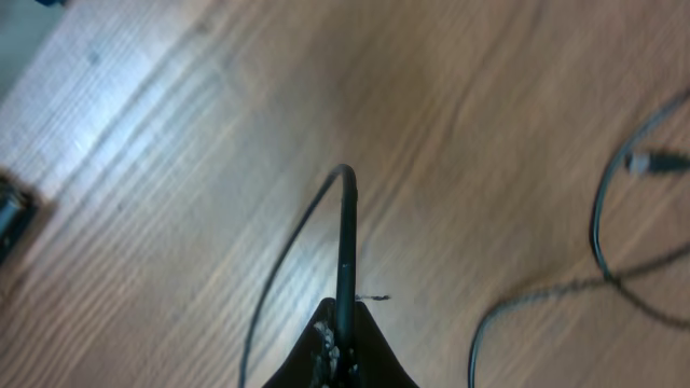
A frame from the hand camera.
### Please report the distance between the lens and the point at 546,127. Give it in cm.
26 centimeters

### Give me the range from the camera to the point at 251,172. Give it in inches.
10 inches

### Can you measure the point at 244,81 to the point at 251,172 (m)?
0.06 meters

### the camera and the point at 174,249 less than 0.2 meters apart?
no

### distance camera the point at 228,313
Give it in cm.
26 centimeters

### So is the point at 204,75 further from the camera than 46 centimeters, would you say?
no

